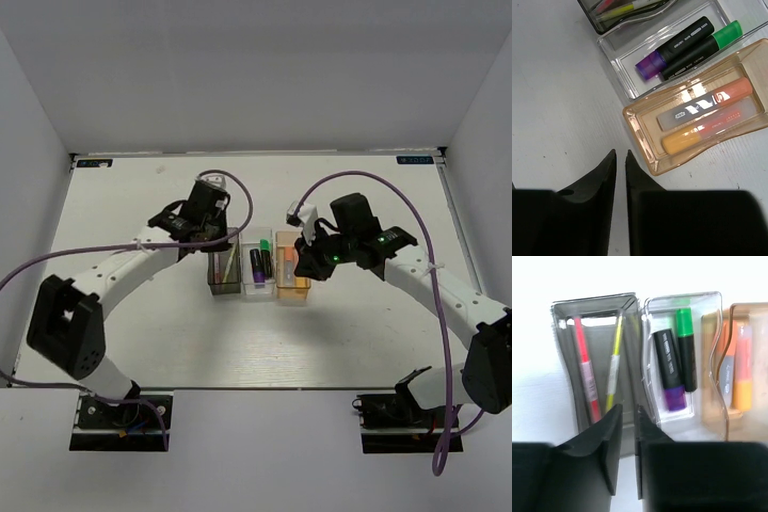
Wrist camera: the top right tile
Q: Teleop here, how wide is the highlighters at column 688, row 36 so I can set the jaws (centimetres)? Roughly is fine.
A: ~2 cm
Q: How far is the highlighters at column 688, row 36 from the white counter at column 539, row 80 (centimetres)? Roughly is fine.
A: ~22 cm
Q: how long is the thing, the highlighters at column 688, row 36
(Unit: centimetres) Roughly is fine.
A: ~11 cm
